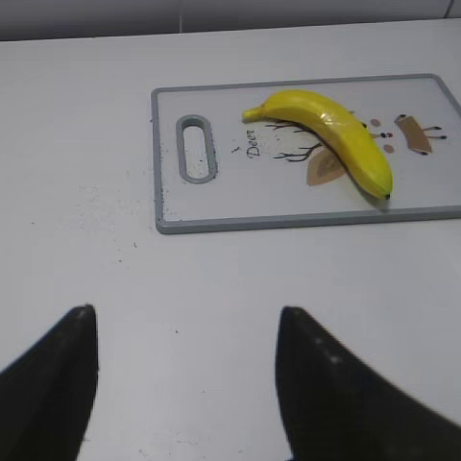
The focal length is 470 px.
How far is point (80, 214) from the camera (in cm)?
47.8
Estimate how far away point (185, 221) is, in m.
0.458
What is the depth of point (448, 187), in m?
0.472
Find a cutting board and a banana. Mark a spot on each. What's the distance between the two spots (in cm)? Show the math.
Cutting board: pixel (229, 173), depth ≈ 49.8 cm
Banana: pixel (309, 109), depth ≈ 51.1 cm
Gap across the image ≈ 11.2 cm
Depth gap = 51.1 - 49.8 = 1.3 cm
Distance = sqrt(gap across the image^2 + depth gap^2) = sqrt(11.2^2 + 1.3^2) = 11.3 cm
